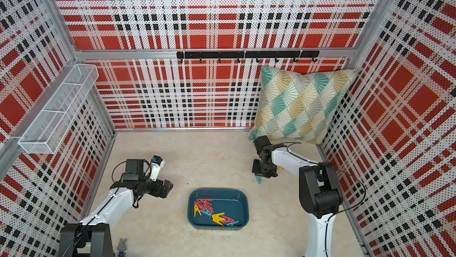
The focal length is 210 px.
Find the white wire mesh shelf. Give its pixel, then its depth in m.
(46, 132), 0.705 m
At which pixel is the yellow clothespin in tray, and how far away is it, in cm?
(217, 218), 89.7 cm
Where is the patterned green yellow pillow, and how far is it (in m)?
(294, 107), 0.964 m
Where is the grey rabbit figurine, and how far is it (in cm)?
(122, 246), 81.4 cm
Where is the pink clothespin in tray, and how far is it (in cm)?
(203, 204), 93.6 cm
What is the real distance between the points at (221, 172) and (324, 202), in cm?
55.2
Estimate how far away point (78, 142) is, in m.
0.967
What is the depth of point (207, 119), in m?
1.274
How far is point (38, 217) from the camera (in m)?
0.731
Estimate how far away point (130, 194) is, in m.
0.616
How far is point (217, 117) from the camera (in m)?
1.253
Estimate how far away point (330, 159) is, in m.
1.154
